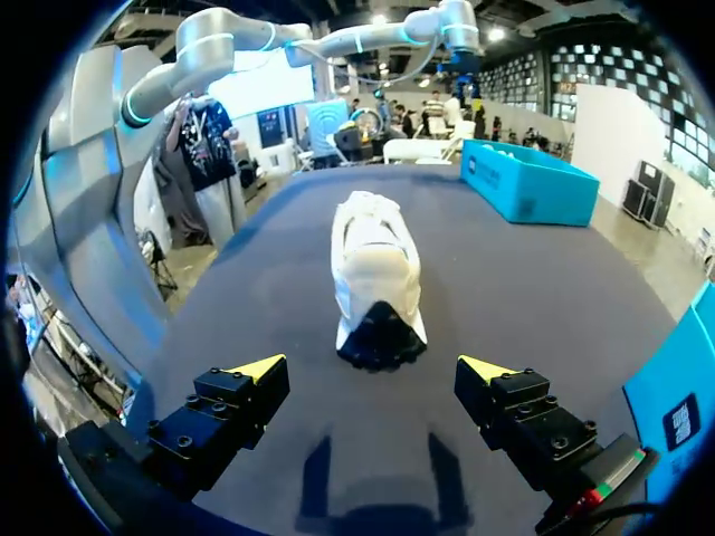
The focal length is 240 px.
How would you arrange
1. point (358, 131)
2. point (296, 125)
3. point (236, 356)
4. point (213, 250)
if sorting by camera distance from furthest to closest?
point (296, 125)
point (358, 131)
point (213, 250)
point (236, 356)

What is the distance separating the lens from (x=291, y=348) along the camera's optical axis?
0.247m

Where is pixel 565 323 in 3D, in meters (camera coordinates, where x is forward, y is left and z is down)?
(0.232, -0.258, 0.065)

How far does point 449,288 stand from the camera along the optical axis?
30.8 cm

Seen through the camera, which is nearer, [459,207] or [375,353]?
[375,353]

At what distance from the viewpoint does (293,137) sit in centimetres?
402.2

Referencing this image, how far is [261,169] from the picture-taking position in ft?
13.487

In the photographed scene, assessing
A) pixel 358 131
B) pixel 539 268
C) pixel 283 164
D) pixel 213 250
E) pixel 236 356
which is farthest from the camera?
pixel 283 164

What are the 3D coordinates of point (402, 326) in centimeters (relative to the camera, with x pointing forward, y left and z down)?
(19.8, -2.5, 4.5)

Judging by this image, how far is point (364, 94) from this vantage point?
15.176ft

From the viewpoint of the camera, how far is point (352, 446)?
0.161 metres

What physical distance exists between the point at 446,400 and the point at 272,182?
189.80 inches

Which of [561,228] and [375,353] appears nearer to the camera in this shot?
[375,353]

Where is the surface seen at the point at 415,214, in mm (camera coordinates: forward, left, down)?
(495, -91, -130)

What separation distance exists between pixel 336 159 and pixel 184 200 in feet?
6.706

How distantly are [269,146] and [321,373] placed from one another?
202.77 inches

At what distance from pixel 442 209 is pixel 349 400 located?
45.6cm

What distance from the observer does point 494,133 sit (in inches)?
189.63

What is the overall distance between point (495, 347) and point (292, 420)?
223mm

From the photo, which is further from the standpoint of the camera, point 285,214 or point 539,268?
point 285,214

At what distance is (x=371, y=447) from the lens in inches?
6.30

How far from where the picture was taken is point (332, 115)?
2597mm

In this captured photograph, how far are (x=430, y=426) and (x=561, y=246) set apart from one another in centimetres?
44.1
